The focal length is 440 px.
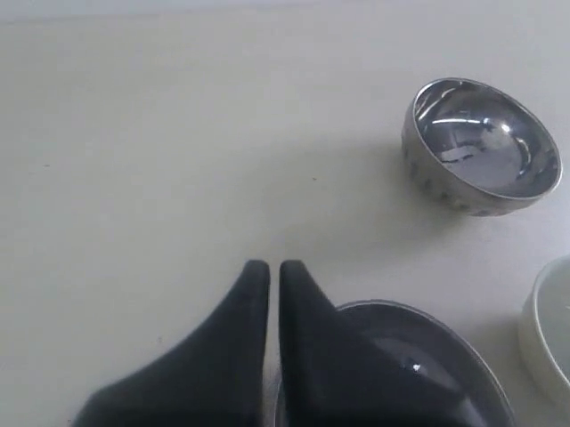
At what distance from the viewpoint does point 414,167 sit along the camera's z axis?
354 mm

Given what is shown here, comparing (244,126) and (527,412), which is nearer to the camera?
(527,412)

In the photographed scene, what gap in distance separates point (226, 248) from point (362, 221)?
116mm

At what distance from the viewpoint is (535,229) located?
1.293ft

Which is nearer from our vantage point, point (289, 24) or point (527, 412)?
point (527, 412)

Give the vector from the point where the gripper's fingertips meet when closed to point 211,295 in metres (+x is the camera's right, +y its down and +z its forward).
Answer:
(-0.053, 0.041, 0.191)

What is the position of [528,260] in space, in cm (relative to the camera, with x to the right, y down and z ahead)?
(20.7, 5.6, 37.4)

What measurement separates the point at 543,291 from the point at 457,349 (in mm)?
99

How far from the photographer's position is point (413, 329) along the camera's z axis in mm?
277

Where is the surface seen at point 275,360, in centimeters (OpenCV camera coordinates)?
(-0.1, 2.6, 6.9)

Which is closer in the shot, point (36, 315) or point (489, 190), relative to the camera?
point (36, 315)

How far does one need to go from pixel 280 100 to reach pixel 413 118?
0.463ft

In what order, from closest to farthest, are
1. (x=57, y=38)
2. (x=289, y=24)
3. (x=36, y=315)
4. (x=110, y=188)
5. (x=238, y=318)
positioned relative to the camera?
(x=238, y=318) → (x=36, y=315) → (x=110, y=188) → (x=57, y=38) → (x=289, y=24)

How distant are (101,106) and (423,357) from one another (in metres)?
0.330

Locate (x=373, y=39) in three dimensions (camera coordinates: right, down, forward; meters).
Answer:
(0.106, -0.181, 0.518)

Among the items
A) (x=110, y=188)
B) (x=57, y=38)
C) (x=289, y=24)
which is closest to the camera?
(x=110, y=188)

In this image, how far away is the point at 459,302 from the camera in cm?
34.0

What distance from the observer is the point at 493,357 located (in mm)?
319

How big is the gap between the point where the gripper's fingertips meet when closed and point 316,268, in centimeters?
21.9

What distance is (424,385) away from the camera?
6.0 cm

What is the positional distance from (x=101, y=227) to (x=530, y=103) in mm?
460

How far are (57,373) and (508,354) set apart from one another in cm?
30.6

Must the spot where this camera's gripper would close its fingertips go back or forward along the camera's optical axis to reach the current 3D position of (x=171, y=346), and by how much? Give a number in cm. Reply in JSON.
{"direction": "forward", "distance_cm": 16.7}

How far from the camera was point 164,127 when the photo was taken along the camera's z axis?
0.392 metres

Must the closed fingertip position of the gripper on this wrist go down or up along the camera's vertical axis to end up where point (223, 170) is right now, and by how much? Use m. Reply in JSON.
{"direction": "up", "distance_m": 0.052}

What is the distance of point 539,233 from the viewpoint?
1.289ft

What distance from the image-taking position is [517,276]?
0.363m
